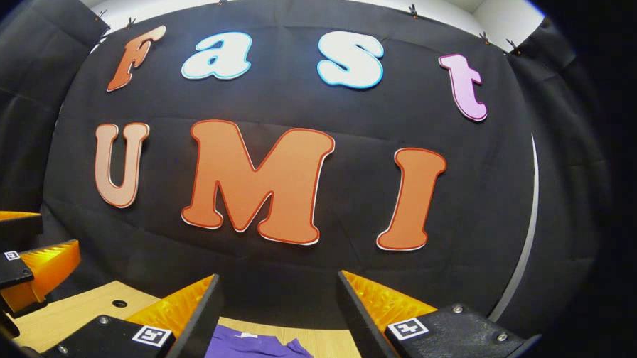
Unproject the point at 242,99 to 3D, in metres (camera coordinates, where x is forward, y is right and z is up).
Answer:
(0.503, -0.179, 0.225)

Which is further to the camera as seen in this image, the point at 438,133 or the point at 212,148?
the point at 438,133

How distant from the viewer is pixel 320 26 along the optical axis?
0.526m

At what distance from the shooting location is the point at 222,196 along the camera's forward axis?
0.502m

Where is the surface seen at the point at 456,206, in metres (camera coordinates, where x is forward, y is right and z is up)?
(0.572, 0.411, -0.085)

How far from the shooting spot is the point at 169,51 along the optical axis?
47.8 cm

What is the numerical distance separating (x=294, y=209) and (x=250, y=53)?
48.1 centimetres

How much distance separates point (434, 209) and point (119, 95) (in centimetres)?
101.7

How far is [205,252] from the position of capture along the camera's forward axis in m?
0.523

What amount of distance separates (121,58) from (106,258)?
841mm

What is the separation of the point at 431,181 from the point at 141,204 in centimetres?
79.9

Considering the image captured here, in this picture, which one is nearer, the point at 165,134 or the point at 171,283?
the point at 165,134

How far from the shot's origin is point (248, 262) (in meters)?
0.535

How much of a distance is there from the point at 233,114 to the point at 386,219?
47.8 centimetres

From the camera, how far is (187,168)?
0.494 meters

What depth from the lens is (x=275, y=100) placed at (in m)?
0.510

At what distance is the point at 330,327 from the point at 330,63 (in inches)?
35.55

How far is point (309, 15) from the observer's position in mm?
521

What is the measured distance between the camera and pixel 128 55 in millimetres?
454

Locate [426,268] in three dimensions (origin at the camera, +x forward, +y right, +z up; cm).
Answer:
(58.9, 34.6, -30.0)
